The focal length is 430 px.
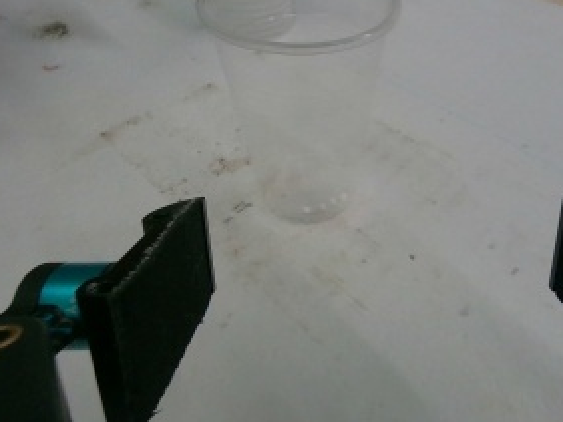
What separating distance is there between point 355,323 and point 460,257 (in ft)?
0.188

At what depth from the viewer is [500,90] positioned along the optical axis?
26.2cm

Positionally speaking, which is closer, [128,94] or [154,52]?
[128,94]

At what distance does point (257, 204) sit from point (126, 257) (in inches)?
5.37

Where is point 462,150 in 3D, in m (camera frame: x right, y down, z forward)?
(0.100, -0.034, 0.229)

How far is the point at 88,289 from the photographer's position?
0.069m

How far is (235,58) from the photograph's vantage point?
15.2 centimetres

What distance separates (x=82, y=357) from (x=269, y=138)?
0.107 m

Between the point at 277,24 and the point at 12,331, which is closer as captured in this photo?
the point at 12,331

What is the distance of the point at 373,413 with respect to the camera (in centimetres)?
14.7

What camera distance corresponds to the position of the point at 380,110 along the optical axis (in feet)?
0.838

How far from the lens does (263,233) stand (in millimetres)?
200

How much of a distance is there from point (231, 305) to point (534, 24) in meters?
0.320

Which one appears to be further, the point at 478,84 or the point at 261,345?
the point at 478,84

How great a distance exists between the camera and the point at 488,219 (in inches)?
7.72

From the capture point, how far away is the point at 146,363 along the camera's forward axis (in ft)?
0.246

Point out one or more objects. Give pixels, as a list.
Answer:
- single clear cup [299, 92]

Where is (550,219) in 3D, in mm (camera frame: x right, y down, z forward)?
(129, 4, 193)
